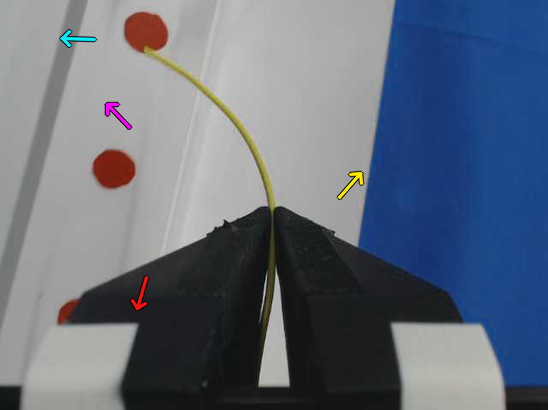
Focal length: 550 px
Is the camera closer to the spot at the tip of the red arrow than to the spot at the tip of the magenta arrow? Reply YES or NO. YES
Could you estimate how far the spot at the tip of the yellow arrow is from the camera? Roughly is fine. 25 cm
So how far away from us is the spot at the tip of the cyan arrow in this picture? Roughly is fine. 24 cm
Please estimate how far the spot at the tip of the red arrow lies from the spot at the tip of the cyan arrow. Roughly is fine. 21 cm
